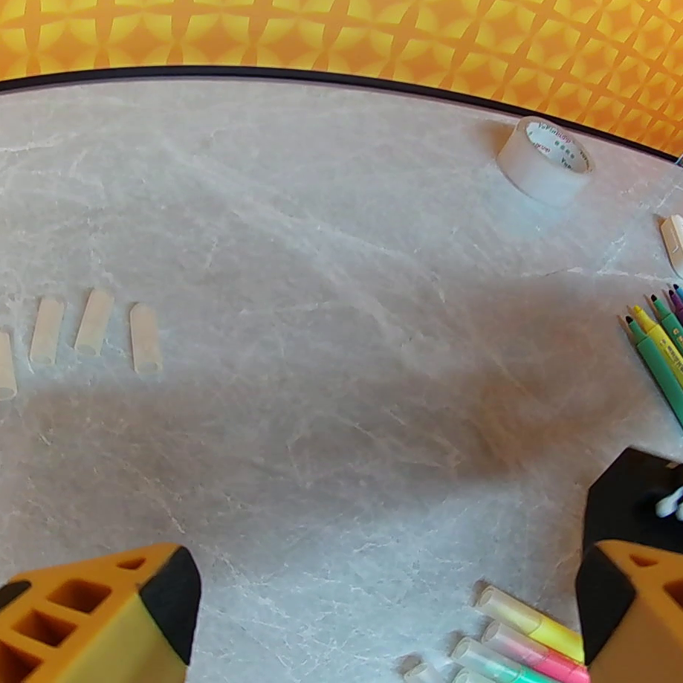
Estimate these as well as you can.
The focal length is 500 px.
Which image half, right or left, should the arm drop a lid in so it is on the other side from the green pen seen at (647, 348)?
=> Left
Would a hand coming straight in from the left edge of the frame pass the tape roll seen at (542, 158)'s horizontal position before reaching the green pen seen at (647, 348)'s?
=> Yes
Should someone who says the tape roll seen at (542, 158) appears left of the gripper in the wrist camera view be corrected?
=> Yes
